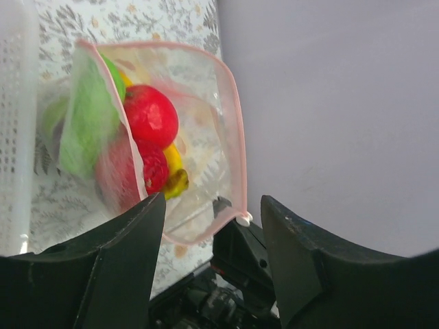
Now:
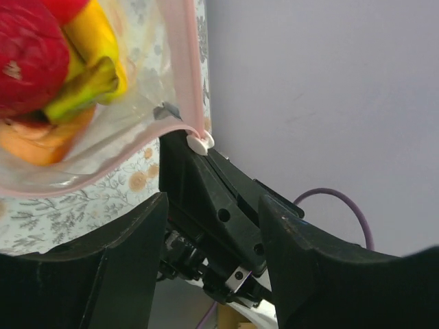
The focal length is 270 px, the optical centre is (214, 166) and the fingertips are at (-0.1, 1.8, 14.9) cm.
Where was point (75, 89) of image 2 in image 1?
[169, 188]
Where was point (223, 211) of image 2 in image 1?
[262, 261]
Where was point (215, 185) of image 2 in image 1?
[255, 244]
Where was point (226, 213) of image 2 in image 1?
[264, 262]
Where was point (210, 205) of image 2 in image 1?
[253, 258]
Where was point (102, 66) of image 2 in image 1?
[182, 175]
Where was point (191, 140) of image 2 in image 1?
[239, 218]
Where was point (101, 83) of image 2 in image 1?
[182, 185]
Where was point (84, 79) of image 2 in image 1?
[173, 183]
